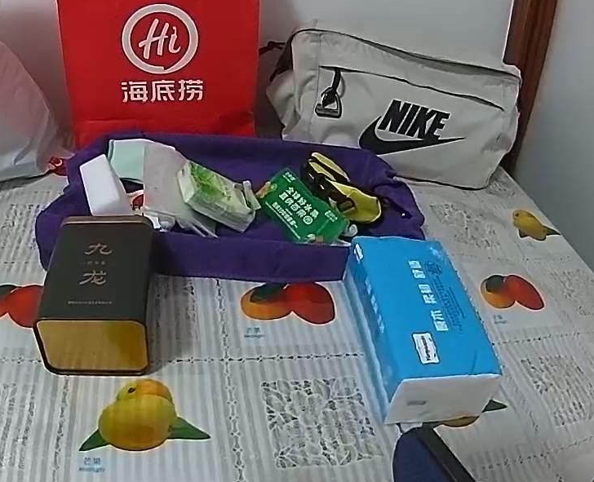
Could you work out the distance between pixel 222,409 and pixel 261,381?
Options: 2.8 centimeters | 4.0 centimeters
4.0 centimeters
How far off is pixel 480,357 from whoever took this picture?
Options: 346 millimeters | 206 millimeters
346 millimeters
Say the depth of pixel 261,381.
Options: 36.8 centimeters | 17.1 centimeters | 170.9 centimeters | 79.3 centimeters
36.8 centimeters
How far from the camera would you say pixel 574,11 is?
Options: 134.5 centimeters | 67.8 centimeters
67.8 centimeters
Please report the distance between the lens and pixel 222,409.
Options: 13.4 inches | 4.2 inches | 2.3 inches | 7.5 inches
13.4 inches
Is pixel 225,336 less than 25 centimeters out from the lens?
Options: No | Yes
No
